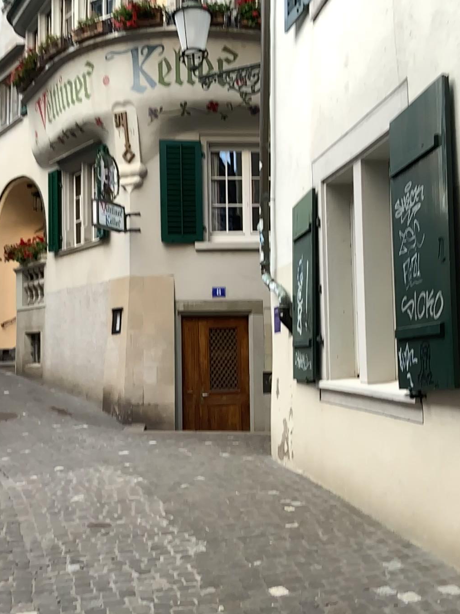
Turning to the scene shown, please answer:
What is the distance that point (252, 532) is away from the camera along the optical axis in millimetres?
4643

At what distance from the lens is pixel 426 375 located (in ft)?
13.3

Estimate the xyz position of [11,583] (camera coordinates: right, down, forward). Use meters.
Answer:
(-1.14, 1.44, 3.82)

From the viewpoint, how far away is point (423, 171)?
406 cm

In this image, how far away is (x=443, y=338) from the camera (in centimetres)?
387

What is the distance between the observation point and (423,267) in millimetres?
4094

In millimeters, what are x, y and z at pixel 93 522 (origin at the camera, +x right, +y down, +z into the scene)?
(-915, 1440, 4895)

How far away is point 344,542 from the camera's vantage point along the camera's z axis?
4.40 m

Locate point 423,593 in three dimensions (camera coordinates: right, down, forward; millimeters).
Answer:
(951, 1411, 3545)

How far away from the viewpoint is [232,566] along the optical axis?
158 inches

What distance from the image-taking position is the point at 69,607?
11.5ft

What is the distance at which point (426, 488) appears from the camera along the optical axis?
4.23 metres
